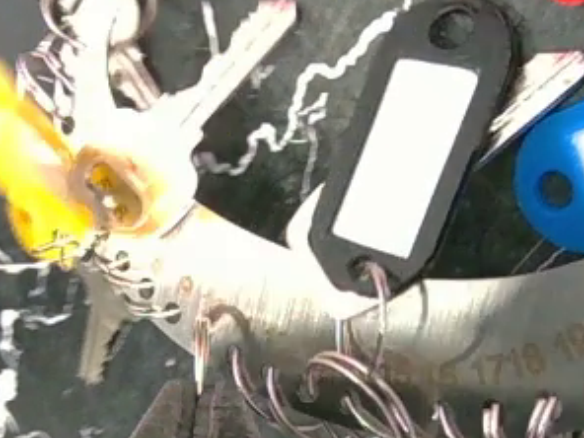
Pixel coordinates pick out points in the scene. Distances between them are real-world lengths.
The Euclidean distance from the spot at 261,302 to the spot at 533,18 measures 2.6 inches.
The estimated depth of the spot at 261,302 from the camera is 6.2 inches.
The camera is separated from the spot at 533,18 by 5.2 inches.
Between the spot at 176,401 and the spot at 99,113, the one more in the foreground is the spot at 176,401.
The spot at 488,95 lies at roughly 5.1 inches from the camera.
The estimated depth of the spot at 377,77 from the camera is 5.5 inches.
